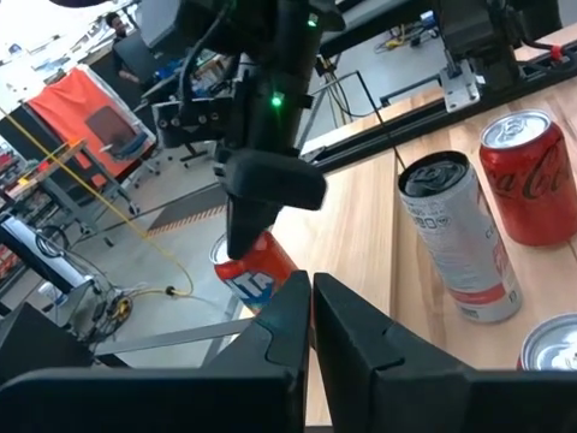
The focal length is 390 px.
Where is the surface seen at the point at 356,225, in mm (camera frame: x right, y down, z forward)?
(86, 12, 504)

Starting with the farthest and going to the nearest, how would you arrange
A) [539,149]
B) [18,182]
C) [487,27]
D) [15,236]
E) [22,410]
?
[18,182] > [15,236] > [487,27] > [539,149] > [22,410]

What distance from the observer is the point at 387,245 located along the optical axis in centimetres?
44.1

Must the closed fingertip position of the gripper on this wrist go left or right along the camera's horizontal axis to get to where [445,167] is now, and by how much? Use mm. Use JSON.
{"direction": "right", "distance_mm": 114}

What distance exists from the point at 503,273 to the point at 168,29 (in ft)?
1.02

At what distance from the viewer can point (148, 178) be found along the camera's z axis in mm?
5335

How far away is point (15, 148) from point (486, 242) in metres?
5.76

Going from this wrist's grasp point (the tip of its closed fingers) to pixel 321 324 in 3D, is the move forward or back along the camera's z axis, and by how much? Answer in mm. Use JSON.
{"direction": "back", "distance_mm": 23}

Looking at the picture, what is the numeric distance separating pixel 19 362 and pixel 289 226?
6.829ft

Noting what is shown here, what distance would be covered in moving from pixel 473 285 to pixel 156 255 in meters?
3.24

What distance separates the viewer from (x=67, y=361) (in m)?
2.28

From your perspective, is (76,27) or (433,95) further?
(76,27)

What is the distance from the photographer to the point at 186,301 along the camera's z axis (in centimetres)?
247.3

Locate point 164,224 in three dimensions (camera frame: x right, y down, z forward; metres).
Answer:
(-1.228, 0.077, 3.789)

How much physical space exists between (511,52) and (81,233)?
4.96m

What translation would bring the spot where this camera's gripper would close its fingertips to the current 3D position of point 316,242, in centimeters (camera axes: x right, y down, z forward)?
(3.1, 1.4, 41.3)

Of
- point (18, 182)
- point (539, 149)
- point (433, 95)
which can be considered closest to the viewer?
point (539, 149)

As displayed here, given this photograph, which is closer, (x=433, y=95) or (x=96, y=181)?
(x=433, y=95)

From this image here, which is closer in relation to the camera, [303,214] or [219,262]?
[219,262]

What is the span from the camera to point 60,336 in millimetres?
2359

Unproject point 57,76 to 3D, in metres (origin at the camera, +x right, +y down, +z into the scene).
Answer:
(-3.021, -1.827, 4.943)

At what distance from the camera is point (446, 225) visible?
0.975 ft

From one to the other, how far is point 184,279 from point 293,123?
101.21 inches

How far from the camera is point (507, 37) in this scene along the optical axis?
1.821 feet

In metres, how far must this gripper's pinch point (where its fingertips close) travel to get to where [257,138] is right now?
0.20

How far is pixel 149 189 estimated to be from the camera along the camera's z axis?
4901 millimetres

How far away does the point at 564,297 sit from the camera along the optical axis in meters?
0.34
